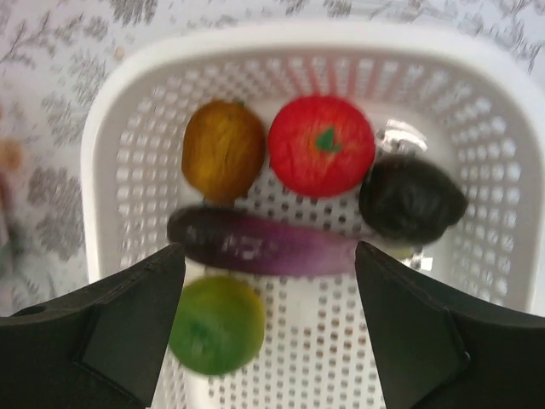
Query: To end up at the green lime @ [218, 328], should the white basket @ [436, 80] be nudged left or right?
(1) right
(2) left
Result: (2)
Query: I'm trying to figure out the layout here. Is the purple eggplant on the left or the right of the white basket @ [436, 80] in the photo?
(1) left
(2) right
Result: (1)
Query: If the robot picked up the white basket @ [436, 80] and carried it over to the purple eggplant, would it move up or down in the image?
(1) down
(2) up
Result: (1)
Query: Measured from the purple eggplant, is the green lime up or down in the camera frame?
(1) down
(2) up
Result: (1)
